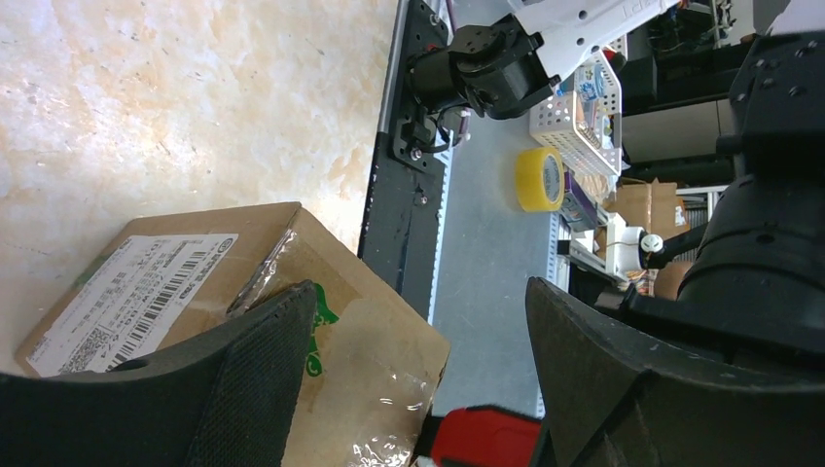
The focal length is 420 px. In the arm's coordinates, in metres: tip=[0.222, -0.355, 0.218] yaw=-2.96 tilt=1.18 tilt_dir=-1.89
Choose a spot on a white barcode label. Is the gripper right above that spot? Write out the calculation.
White barcode label: at (110, 328)
Where the gripper would land: (352, 285)
Gap right in the image ≈ -0.063 m
Gap up in the image ≈ -0.019 m
Image right, in the arm's axes = (cos(yaw), sin(yaw)) = (cos(-2.96), sin(-2.96)) = (-0.984, -0.181)
Image up, in the arm's axes = (-sin(yaw), cos(yaw)) = (0.181, -0.984)
Move = gap right × image right + gap up × image up = -0.063 × (-0.984, -0.181) + (-0.019) × (0.181, -0.984) = (0.059, 0.030) m
Target = tip + move = (0.222, -0.355) + (0.059, 0.030) = (0.281, -0.325) m
Length of the move = √(0.059² + 0.030²) = 0.066 m
Lined up (within 0.02 m)? 0.066 ≥ 0.02, so no
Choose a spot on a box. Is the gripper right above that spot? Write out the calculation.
Box: at (190, 267)
Where the gripper would land: (352, 285)
Gap right in the image ≈ -0.045 m
Gap up in the image ≈ 0.007 m
Image right, in the arm's axes = (cos(yaw), sin(yaw)) = (cos(-2.96), sin(-2.96)) = (-0.984, -0.181)
Image up, in the arm's axes = (-sin(yaw), cos(yaw)) = (0.181, -0.984)
Move = gap right × image right + gap up × image up = -0.045 × (-0.984, -0.181) + 0.007 × (0.181, -0.984) = (0.046, 0.001) m
Target = tip + move = (0.222, -0.355) + (0.046, 0.001) = (0.268, -0.354) m
Length of the move = √(0.046² + 0.001²) = 0.046 m
Lined up (within 0.02 m)? 0.046 ≥ 0.02, so no
